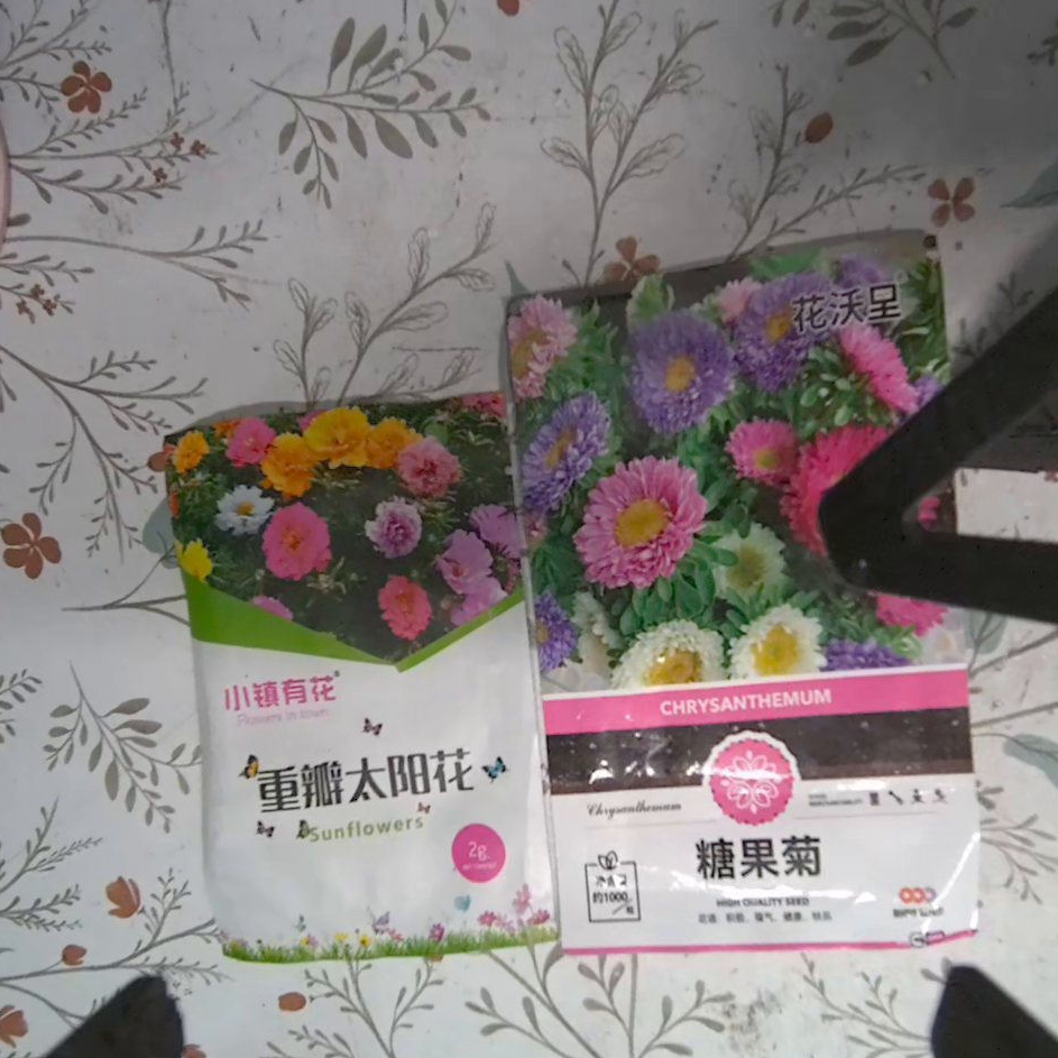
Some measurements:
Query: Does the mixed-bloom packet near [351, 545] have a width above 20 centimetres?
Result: no
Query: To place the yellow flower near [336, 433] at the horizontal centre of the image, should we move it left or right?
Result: right
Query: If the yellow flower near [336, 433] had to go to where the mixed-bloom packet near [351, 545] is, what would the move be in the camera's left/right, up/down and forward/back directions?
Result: right by 0.4 centimetres, down by 2.9 centimetres and forward by 0.3 centimetres
